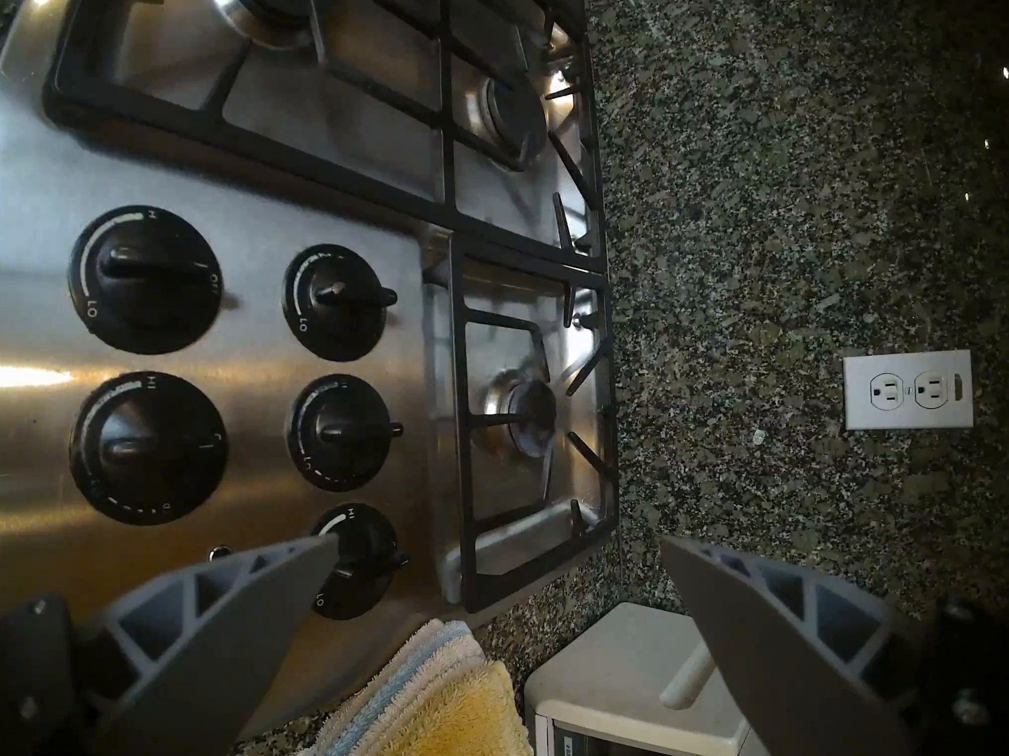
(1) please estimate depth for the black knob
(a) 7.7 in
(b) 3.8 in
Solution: a
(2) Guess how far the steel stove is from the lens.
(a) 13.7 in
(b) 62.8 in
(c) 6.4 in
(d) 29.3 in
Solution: c
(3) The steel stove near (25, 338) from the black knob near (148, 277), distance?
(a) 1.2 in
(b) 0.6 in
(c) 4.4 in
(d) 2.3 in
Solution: d
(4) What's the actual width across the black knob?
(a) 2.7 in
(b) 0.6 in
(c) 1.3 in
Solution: a
